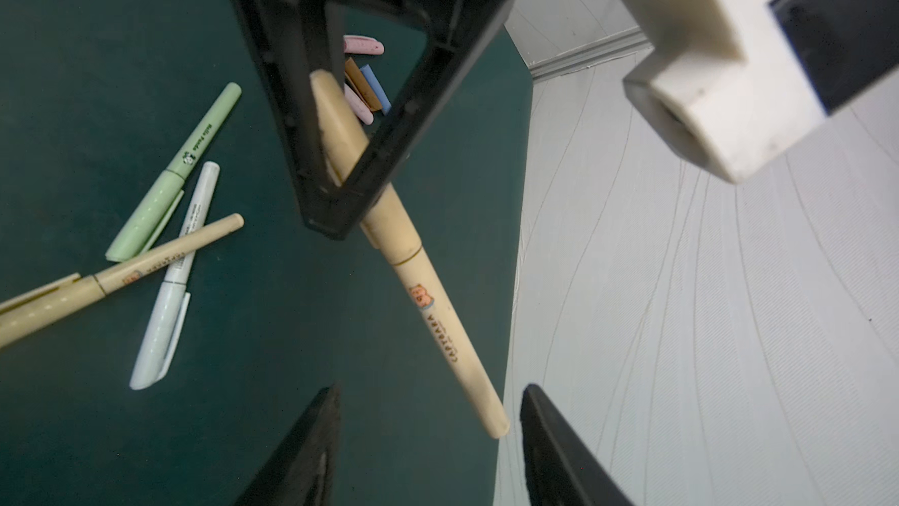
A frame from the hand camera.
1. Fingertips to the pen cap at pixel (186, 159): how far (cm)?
22.3
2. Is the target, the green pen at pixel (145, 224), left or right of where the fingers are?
left
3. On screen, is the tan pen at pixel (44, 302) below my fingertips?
no
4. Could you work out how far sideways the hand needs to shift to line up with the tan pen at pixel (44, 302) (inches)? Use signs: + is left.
+7.6
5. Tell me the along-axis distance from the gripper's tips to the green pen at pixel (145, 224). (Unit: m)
0.120
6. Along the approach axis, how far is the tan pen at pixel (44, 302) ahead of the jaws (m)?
0.074
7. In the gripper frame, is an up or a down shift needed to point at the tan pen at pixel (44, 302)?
down
